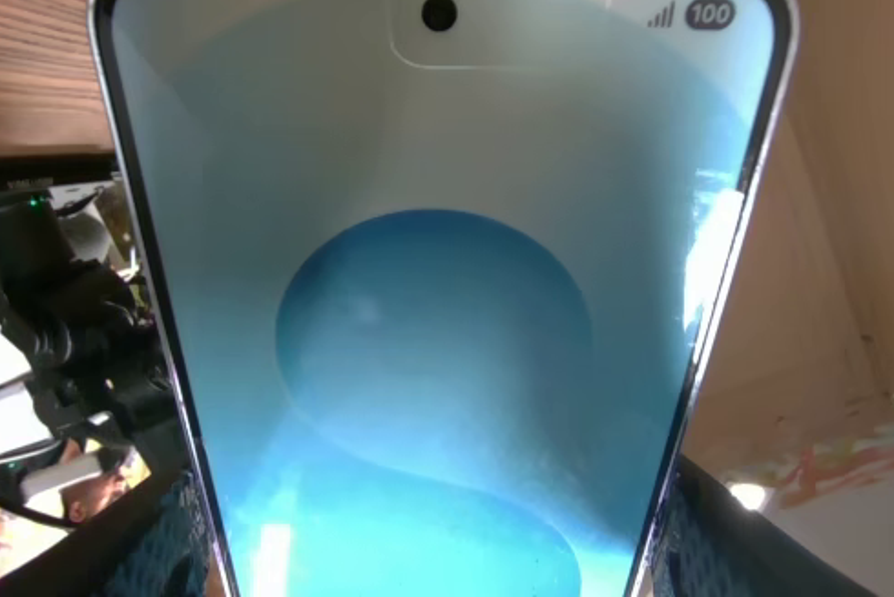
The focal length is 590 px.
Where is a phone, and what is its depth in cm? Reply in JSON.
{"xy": [442, 134], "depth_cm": 6.4}
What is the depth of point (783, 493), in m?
0.98
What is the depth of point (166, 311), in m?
0.07
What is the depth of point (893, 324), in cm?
81.3
